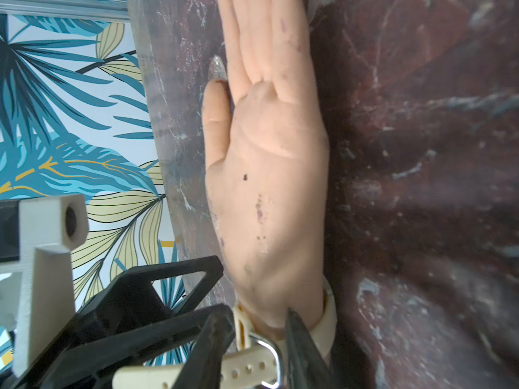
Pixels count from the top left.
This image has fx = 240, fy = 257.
Sideways move to line up with the metal buckle near (277, 352), please. Reply in plain English.
Answer: Relative to the jaws, the side-to-side position of the metal buckle near (277, 352) is 1.0cm to the right.
Depth of the metal buckle near (277, 352) from the viewer? Reply in plain English.
Answer: The range from the camera to the metal buckle near (277, 352) is 9.7cm.
Along the gripper frame's vertical axis, how far is the metal buckle near (277, 352) from where the gripper points? Reply in plain English.
Answer: In the eye-in-hand camera, the up/down gap between the gripper's aim and the metal buckle near (277, 352) is 1.1cm down.
